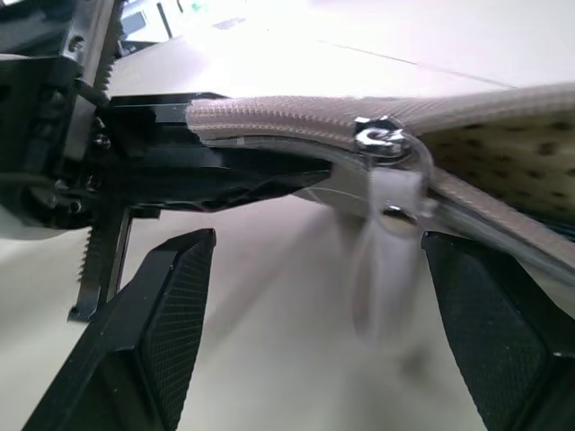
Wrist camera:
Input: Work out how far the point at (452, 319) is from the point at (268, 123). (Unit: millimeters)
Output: around 61 millimeters
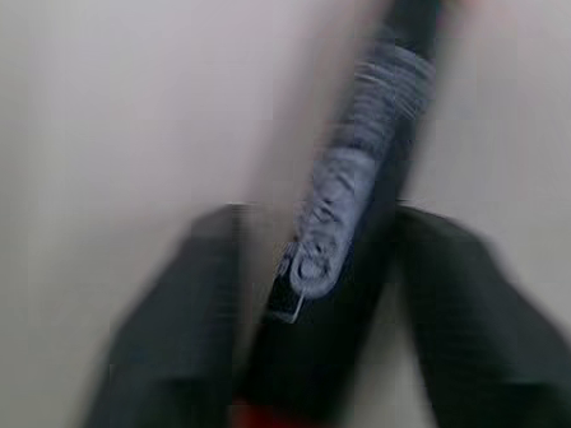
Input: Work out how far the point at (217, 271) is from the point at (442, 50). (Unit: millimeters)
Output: around 65 millimeters
